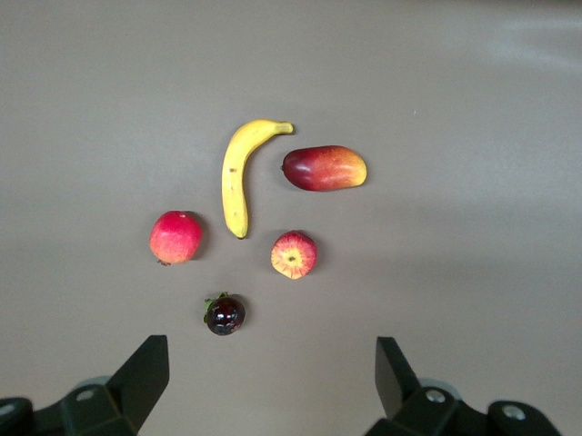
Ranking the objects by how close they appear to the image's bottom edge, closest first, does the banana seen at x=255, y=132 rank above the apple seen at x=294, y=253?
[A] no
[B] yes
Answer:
A
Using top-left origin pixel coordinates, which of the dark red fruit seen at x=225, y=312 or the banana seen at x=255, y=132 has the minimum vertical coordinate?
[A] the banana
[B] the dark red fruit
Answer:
A
